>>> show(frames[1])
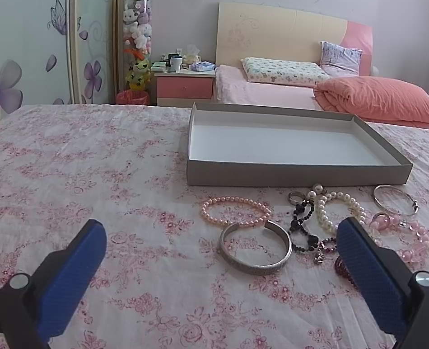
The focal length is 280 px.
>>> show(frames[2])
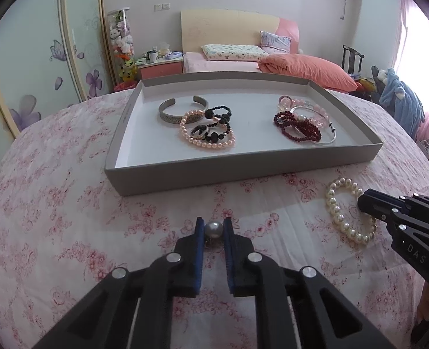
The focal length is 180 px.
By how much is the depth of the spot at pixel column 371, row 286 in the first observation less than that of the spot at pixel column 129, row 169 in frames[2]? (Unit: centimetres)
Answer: 4.1 cm
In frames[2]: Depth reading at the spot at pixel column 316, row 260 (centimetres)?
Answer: 10.8 cm
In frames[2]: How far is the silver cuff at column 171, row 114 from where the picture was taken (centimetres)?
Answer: 22.7 cm
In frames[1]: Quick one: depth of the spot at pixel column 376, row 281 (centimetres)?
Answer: 7.5 cm
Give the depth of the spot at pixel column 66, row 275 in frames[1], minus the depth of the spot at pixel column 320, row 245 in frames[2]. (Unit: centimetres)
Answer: -4.2 cm
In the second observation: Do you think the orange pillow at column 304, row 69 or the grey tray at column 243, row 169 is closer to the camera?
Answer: the grey tray
